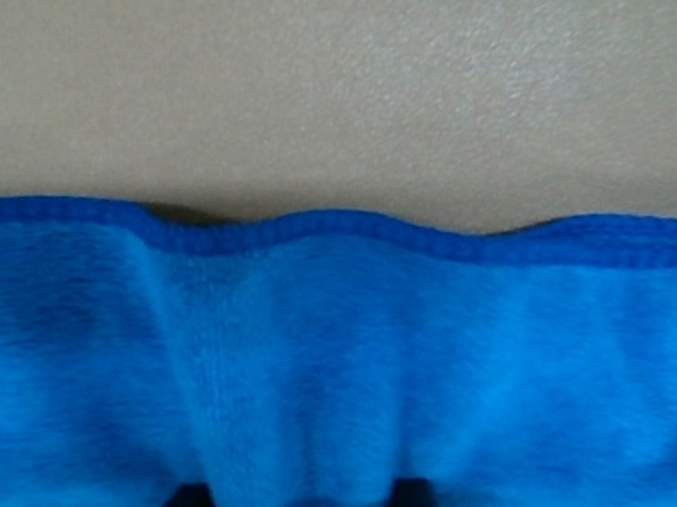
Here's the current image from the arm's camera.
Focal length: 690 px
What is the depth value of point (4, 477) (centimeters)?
14.1 cm
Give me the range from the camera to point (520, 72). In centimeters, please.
13.6 cm
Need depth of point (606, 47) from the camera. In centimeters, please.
13.5 cm
